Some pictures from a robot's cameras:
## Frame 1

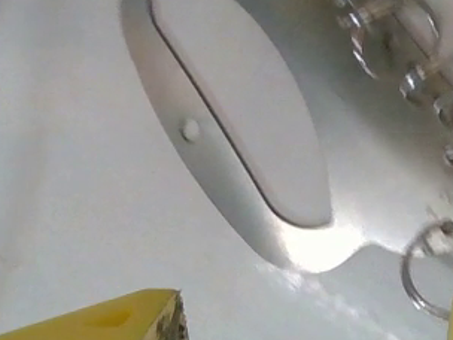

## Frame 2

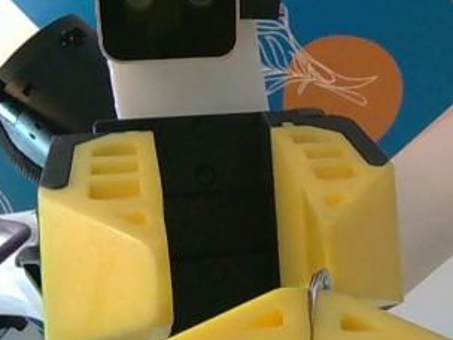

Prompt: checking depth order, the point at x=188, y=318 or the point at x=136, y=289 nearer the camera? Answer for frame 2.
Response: point at x=136, y=289

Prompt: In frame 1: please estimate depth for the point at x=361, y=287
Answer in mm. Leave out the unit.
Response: 163

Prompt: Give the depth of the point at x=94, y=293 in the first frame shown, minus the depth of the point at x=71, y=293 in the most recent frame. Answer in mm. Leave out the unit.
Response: 107

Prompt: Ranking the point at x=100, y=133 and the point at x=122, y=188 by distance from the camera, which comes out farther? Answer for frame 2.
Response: point at x=100, y=133

